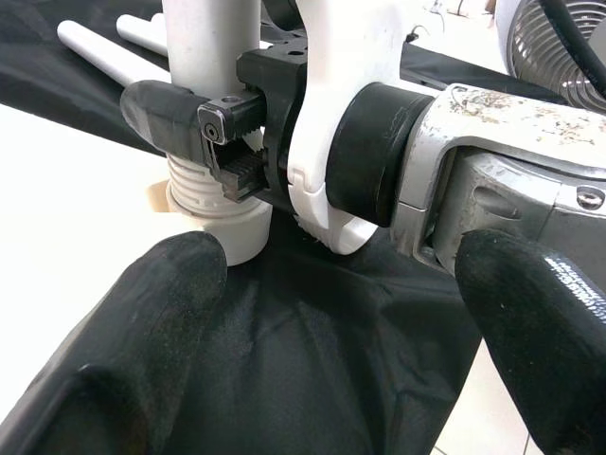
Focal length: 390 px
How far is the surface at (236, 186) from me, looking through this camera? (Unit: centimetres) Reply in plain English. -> Around 13.0 centimetres.
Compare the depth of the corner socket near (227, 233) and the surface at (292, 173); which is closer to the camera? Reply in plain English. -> The surface at (292, 173) is nearer the lens.
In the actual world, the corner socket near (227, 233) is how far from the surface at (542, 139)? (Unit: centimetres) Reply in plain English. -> I get 13.7 centimetres.
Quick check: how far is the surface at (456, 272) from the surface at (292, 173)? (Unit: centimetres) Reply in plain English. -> Somewhere around 5.4 centimetres.
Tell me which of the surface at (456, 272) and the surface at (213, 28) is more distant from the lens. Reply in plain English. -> I think the surface at (213, 28).
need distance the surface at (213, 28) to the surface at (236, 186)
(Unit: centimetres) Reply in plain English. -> 5.6 centimetres
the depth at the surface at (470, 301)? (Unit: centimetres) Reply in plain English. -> Approximately 8.9 centimetres.
